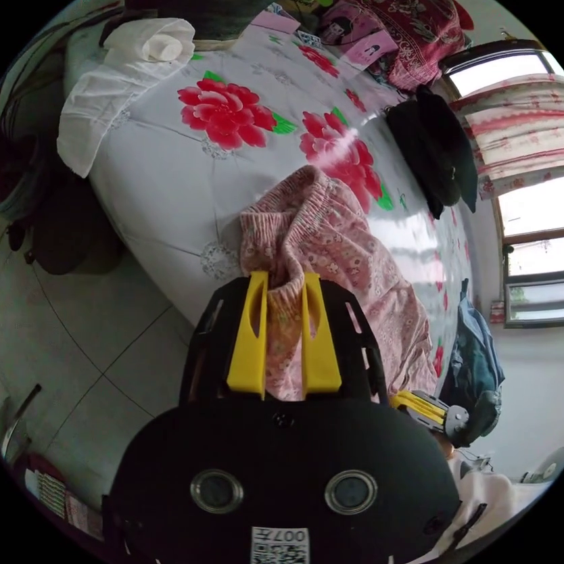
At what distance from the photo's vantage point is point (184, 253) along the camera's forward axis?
0.500 ft

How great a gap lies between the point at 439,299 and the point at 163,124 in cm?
85.7

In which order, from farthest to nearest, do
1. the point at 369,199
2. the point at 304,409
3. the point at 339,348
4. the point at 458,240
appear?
the point at 458,240
the point at 369,199
the point at 339,348
the point at 304,409

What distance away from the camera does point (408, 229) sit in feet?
1.32

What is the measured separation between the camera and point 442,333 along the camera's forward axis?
0.59 m

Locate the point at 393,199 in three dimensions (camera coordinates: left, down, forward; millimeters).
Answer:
(-261, -189, 371)

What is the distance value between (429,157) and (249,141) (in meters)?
0.60

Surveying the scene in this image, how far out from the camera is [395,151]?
0.43 meters

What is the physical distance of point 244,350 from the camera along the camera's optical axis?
0.07 metres

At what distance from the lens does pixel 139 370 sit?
2.422ft

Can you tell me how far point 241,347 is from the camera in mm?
75

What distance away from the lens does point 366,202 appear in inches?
11.92

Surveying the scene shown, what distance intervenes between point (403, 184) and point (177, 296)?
58.2 cm

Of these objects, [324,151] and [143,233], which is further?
[324,151]

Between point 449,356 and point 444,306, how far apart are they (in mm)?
357

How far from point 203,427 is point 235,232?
0.15 meters

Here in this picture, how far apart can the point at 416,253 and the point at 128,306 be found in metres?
1.16

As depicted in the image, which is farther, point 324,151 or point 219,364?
point 324,151

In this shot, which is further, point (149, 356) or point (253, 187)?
point (149, 356)

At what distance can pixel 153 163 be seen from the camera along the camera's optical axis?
13.1 cm

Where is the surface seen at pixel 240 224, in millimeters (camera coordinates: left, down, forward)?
(40, -55, 173)

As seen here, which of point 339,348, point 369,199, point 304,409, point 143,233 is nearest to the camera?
point 304,409

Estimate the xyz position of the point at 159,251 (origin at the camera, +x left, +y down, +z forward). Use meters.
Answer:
(0.108, -0.026, 0.148)
